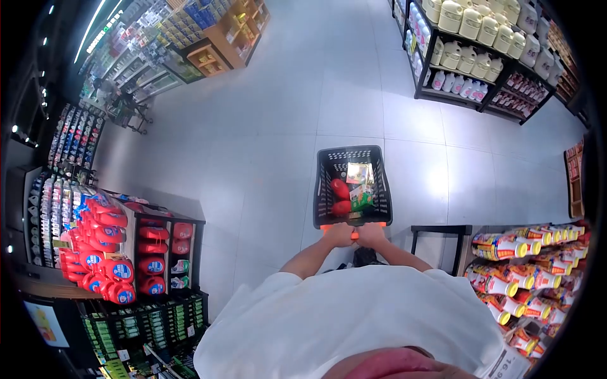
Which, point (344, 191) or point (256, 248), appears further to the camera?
point (256, 248)

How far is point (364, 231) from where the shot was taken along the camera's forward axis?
0.620 m

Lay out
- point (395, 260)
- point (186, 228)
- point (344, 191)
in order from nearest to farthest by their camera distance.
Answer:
point (395, 260), point (344, 191), point (186, 228)

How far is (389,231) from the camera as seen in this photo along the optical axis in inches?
52.22

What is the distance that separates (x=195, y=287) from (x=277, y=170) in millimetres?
1535

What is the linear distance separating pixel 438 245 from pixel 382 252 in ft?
3.395

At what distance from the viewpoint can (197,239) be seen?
172.3cm

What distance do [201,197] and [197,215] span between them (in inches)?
7.71

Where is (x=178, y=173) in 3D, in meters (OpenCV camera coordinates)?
(-1.462, -0.057, 2.079)

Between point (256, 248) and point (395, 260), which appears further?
point (256, 248)

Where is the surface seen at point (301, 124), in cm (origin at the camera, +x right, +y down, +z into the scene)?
(2.9, -49.7, 176.1)

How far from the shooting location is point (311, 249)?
50.6 centimetres

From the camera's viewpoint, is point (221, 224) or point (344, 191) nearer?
point (344, 191)

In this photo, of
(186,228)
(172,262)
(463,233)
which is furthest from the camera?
(186,228)

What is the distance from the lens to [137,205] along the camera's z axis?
155.6 cm

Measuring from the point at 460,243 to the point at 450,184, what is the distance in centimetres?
95.6

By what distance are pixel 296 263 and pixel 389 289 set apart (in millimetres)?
231

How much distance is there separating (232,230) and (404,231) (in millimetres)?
1491

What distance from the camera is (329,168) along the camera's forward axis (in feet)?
4.188

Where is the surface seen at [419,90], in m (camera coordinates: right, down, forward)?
(1.063, -0.776, 1.350)

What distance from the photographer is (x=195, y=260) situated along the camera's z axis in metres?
1.690

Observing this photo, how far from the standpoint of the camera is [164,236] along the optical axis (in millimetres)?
1321

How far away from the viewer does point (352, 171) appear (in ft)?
3.882
